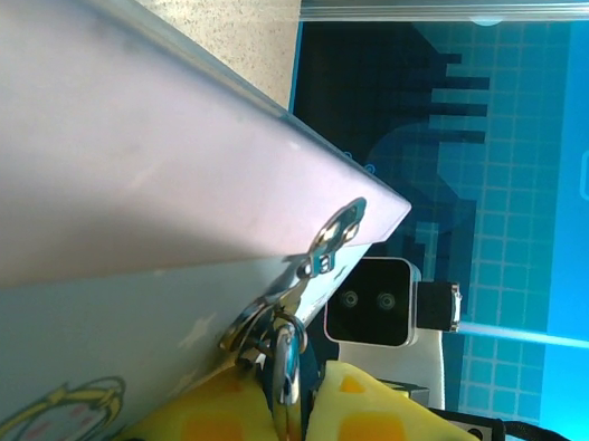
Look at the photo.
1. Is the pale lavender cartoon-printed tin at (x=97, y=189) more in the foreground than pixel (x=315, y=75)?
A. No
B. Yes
B
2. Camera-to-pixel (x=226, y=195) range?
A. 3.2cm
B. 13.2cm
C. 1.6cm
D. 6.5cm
D
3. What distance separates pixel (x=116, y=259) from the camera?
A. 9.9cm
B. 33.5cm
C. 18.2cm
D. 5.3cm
D
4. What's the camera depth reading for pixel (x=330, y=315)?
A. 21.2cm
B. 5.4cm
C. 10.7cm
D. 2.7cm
A
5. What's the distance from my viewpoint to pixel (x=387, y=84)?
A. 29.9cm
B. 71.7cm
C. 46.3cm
B
